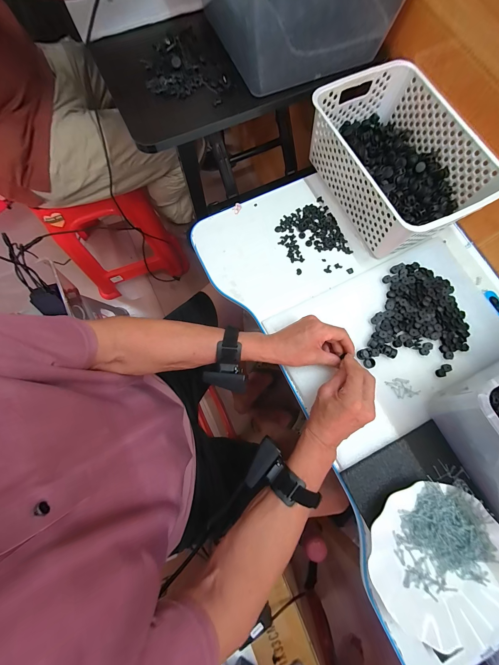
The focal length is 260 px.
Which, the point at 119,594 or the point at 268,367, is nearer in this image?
the point at 119,594

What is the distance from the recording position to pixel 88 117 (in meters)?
0.617

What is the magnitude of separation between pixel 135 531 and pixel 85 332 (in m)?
0.229

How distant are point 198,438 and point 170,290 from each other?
2.543ft

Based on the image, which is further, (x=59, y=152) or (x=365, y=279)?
(x=59, y=152)

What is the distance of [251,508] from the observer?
35.9 centimetres

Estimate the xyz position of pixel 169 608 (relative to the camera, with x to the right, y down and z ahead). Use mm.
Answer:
(-80, 277, 264)

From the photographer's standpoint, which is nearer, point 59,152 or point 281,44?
point 281,44

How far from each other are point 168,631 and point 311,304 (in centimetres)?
43.8

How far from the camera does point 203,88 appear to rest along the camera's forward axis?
1.547 ft

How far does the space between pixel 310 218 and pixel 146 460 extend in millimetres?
494

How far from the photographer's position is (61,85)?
0.629 meters

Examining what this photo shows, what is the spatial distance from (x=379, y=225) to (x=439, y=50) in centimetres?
34.7

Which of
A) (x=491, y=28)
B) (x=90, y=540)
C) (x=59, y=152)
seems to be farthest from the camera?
(x=59, y=152)

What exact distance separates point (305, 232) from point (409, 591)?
57.3 cm

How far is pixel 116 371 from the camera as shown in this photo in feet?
1.234

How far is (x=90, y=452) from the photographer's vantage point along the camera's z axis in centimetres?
25.7

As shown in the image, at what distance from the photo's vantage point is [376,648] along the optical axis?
77.0 cm

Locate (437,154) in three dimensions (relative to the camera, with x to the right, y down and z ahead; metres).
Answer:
(0.348, -0.329, 0.482)

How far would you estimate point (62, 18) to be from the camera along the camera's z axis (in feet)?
2.631

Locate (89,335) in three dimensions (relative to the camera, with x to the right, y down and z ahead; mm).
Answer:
(-195, 3, 324)

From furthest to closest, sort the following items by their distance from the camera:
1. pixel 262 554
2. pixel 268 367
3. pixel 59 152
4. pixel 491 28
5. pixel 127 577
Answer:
pixel 268 367
pixel 59 152
pixel 491 28
pixel 262 554
pixel 127 577

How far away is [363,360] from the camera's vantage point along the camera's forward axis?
17.08 inches
